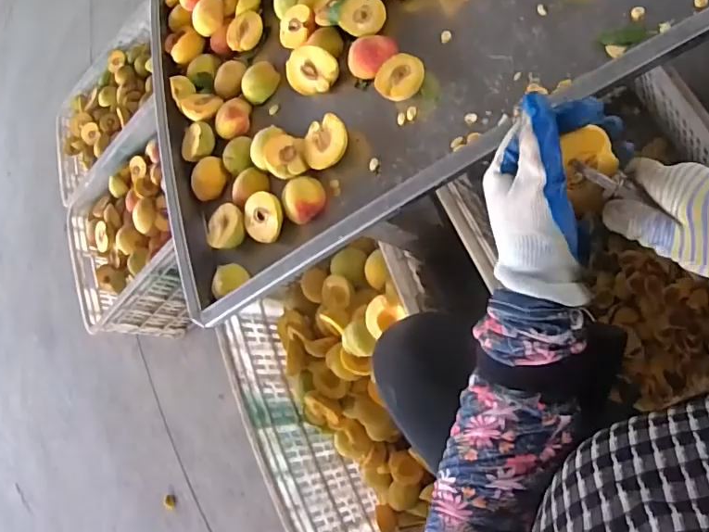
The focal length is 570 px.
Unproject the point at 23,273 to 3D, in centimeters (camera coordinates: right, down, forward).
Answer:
(-148.0, 6.8, 221.8)

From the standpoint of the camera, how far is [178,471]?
56.08 inches

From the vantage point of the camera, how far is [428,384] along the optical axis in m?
0.49

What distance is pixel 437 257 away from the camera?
0.91m

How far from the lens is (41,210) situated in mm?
2219

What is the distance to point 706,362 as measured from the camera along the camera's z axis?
28.12 inches

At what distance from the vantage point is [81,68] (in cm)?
222.1

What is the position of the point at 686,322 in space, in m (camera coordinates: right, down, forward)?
(0.471, 0.091, 0.723)

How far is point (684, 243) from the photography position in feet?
1.02

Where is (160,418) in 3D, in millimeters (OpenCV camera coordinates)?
(-560, 420, 1499)

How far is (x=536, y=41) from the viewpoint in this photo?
23.71 inches

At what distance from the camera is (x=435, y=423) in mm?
488
